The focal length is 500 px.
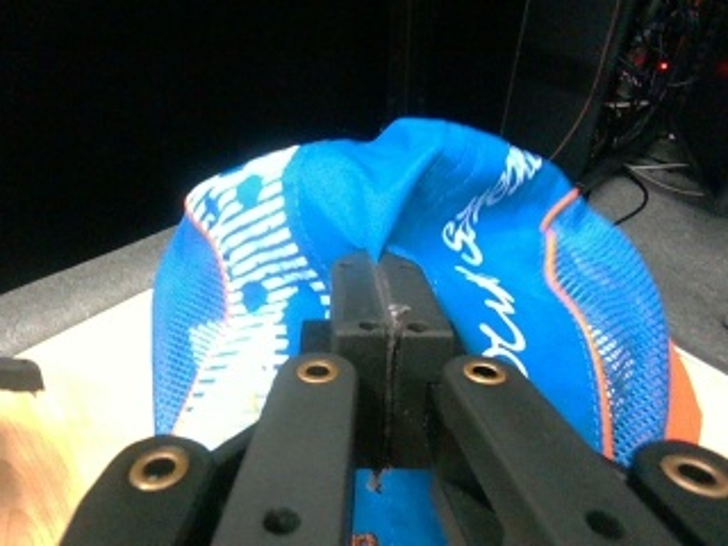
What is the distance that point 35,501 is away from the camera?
33.0 centimetres

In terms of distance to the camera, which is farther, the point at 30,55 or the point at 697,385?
the point at 30,55

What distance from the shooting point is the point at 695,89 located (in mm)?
1630

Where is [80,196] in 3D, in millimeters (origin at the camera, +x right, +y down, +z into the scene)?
(-650, -175, 1080)

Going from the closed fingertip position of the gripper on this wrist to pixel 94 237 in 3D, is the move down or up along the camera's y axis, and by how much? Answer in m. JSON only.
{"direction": "up", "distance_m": 0.093}

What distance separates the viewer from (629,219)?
1.608 m

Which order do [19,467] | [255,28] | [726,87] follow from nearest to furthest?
[19,467], [255,28], [726,87]

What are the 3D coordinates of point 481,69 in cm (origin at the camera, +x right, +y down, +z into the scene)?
(31.9, -56.1, 139.0)

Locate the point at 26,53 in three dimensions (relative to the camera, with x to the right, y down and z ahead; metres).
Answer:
(-0.621, -0.405, 0.853)

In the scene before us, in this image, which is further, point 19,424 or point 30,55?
point 30,55

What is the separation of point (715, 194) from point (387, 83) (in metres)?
0.972

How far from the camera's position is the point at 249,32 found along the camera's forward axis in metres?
1.140

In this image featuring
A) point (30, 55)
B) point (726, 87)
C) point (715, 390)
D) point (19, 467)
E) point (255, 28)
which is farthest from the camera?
point (726, 87)

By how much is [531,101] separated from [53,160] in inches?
47.07

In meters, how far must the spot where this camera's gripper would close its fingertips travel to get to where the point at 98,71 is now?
1.087

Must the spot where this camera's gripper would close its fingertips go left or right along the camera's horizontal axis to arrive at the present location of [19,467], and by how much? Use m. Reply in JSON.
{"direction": "left", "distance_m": 0.258}

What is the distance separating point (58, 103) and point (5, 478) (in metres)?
0.847

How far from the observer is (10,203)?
97.6 centimetres

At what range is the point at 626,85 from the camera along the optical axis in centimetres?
156.6

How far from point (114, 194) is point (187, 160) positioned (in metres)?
0.196

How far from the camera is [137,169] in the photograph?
113.8 centimetres

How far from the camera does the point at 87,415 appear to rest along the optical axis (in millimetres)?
384

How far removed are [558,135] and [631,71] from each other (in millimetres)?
402

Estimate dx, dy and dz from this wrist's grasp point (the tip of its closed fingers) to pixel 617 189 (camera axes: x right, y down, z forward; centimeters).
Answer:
(85.0, -28.6, 162.4)

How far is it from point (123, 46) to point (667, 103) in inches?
65.35

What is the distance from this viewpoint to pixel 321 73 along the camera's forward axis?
1349 millimetres

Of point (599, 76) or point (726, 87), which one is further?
point (726, 87)
